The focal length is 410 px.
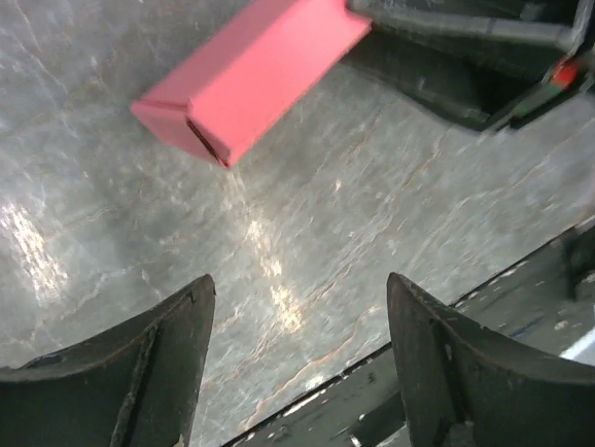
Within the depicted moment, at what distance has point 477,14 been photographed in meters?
0.147

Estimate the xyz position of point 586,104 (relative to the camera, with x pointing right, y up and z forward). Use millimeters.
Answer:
(259, 107, 357)

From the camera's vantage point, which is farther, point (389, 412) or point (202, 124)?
point (389, 412)

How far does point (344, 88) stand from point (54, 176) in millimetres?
171

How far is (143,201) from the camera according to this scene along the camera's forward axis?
0.215 m

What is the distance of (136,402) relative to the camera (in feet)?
0.264

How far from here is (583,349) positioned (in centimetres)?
39.4

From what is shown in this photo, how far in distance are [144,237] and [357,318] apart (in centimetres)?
15.1

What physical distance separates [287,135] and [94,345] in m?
0.181

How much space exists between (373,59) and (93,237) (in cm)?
16.4

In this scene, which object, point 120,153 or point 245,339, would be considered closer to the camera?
point 120,153

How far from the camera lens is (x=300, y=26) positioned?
151mm

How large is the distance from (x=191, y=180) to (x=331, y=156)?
0.089 metres

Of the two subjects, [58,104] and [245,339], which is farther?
[245,339]

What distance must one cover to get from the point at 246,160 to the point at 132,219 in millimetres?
71

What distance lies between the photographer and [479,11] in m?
0.148

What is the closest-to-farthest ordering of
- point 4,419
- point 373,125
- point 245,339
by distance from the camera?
1. point 4,419
2. point 245,339
3. point 373,125

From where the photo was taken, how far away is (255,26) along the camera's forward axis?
0.160 m

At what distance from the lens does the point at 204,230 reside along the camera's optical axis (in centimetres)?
23.0

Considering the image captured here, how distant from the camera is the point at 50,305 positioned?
7.98 inches

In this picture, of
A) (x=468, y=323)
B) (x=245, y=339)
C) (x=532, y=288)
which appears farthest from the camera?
(x=532, y=288)

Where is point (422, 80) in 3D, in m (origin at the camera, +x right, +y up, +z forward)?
(0.058, 0.066, 0.187)

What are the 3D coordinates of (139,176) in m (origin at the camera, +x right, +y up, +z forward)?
(-0.083, 0.024, 0.213)
